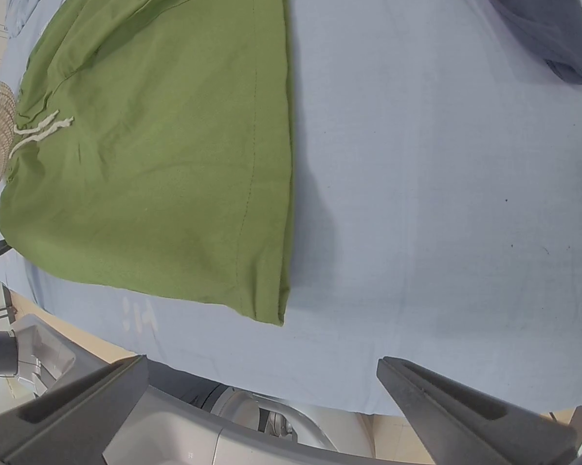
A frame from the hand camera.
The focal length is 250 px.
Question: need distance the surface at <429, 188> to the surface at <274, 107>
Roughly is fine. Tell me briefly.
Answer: It's about 8 cm.

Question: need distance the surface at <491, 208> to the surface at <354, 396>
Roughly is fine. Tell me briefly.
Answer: It's about 11 cm.

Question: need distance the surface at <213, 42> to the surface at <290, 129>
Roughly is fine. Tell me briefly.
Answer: It's about 8 cm.

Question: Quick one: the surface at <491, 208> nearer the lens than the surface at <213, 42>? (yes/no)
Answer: Yes

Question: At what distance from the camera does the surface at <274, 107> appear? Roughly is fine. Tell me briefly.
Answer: Maybe 12 cm.

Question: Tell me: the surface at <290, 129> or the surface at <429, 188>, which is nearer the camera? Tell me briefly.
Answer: the surface at <429, 188>

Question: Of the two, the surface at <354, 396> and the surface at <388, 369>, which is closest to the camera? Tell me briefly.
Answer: The surface at <388, 369> is the nearer one.

